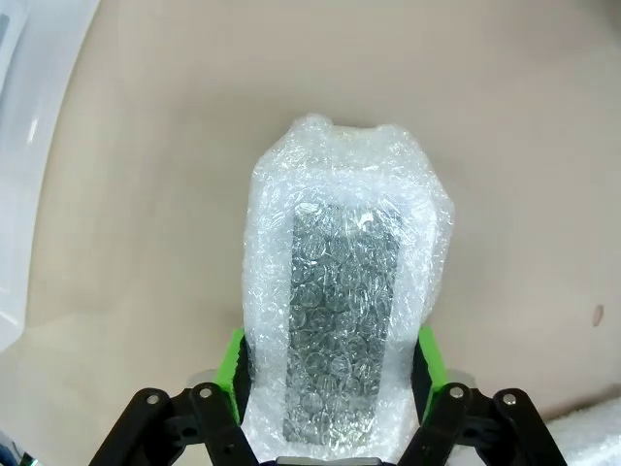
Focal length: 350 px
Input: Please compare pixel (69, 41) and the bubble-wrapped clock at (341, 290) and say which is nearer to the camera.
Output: The bubble-wrapped clock at (341, 290)
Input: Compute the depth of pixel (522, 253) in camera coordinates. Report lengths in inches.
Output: 6.7 inches
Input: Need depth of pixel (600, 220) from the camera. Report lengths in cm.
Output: 16.3 centimetres
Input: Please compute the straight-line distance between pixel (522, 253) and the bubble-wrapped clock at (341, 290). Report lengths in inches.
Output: 4.7 inches
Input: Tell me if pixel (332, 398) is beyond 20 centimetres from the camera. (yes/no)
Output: No
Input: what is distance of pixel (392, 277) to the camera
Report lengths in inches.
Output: 4.6 inches
